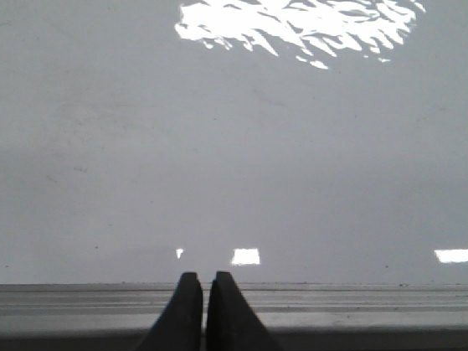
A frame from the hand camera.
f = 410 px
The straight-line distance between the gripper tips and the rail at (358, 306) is 9.2 centimetres.
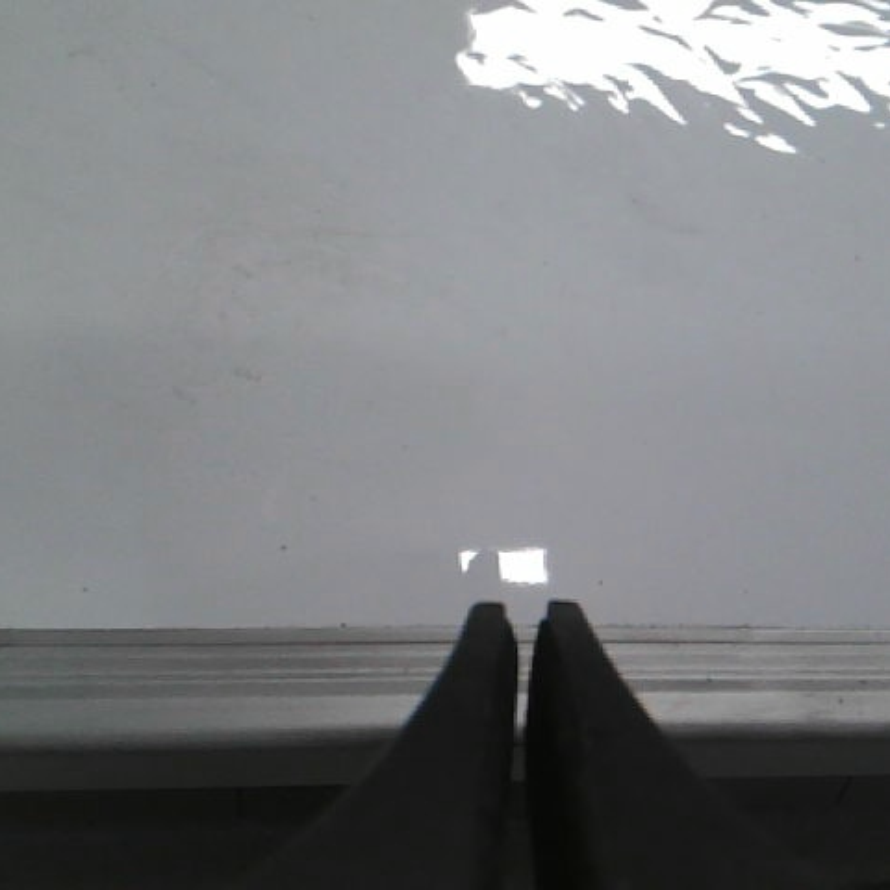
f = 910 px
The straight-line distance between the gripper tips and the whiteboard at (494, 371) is 8.2 centimetres.
